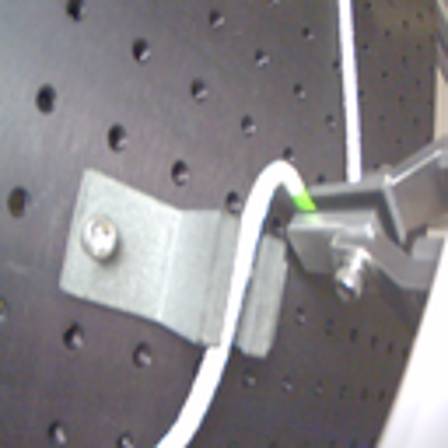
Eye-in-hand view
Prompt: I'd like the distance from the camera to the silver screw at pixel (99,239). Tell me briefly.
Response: 4.0 inches from the camera.

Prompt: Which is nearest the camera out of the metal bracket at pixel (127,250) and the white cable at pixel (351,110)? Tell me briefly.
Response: The metal bracket, I think.

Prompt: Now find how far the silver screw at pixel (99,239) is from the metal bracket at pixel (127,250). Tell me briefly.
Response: About 0.4 inches, straight-line.

